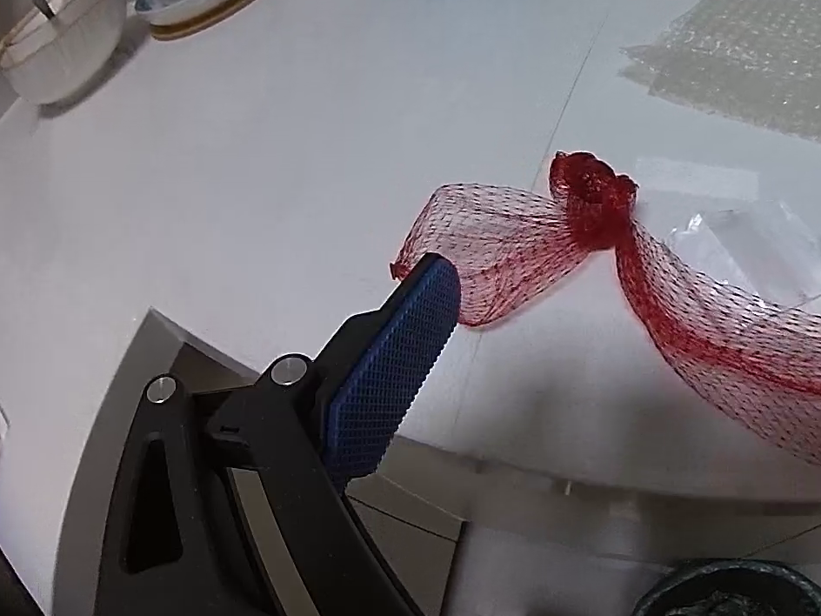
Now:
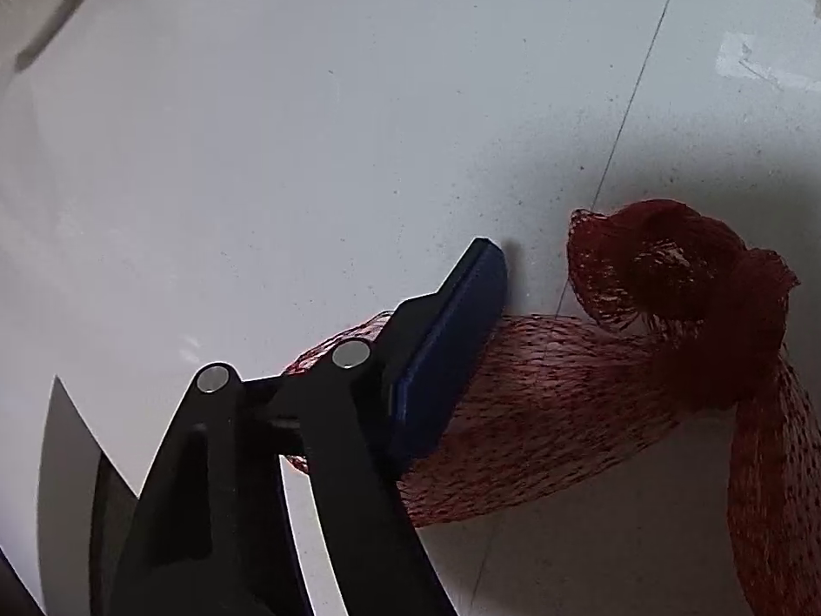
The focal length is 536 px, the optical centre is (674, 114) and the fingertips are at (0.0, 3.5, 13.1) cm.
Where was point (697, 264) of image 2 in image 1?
[599, 178]
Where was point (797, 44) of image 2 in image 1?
[635, 110]
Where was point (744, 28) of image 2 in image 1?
[606, 104]
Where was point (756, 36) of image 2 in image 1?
[611, 108]
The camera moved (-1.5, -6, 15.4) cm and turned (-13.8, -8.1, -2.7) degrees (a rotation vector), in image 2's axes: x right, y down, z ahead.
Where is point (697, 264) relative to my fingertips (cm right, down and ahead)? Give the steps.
Same point in image 1: (599, 178)
Lens distortion: small
With the camera's turn undone = (599, 178) rotated by (13.8, 8.1, 2.7) degrees = (676, 46)
Shift in y = 46 - 264 = -218 px
Pixels from centre = 46 - 114 = -68 px
Depth = (focal length × move down - pixels from centre × move ahead) / shift = (536 × (-6) - (-68) × 15.4) / (-218) = (-3216 - (-1047.2)) / (-218) = -2168.8 / (-218) = 9.9 cm
Right of the camera = (x - centre x) × depth / focal length = (697 - 674) × 9.9 / 536 = 0.4 cm
Down from the camera = (y - centre y) × depth / focal length = (264 - 114) × 9.9 / 536 = 2.8 cm
Offset = (right, down, depth) - fingertips = (0.4, 2.8, 9.9) - (0.0, 3.5, 13.1) = (0.4, -0.7, -3.2) cm
Between the fingers? maybe
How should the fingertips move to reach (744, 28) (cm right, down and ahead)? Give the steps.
Same point in image 1: (606, 104)
Lens distortion: small
With the camera's turn undone = (606, 104) rotated by (13.8, 8.1, 2.7) degrees = (685, -29)
Shift in x = 685 - 744 = -59 px
Pixels from centre = 685 - 674 = 11 px
Depth = (focal length × move right - pixels from centre × move ahead) / shift = (536 × (-1.5) - 11 × 15.4) / (-59) = (-804 - 169.4) / (-59) = -973.4 / (-59) = 16.5 cm
Right of the camera = (x - centre x) × depth / focal length = (744 - 674) × 16.5 / 536 = 2.2 cm
Down from the camera = (y - centre y) × depth / focal length = (28 - 114) × 16.5 / 536 = -2.6 cm
Offset = (right, down, depth) - fingertips = (2.2, -2.6, 16.5) - (0.0, 3.5, 13.1) = (2.2, -6.1, 3.4) cm
Between the fingers? no
